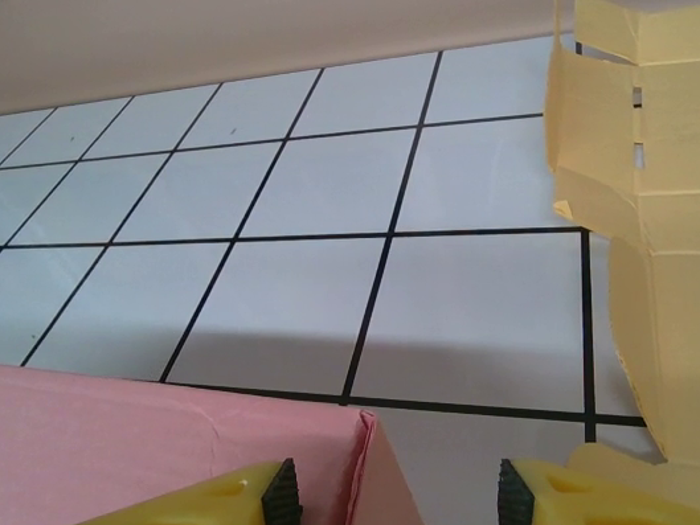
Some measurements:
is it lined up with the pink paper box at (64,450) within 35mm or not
No.
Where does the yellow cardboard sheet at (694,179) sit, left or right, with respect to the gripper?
Right.
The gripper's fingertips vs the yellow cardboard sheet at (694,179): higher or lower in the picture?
Lower.
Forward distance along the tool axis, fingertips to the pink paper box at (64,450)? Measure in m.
0.020m.
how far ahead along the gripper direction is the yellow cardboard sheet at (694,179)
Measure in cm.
18.4cm.
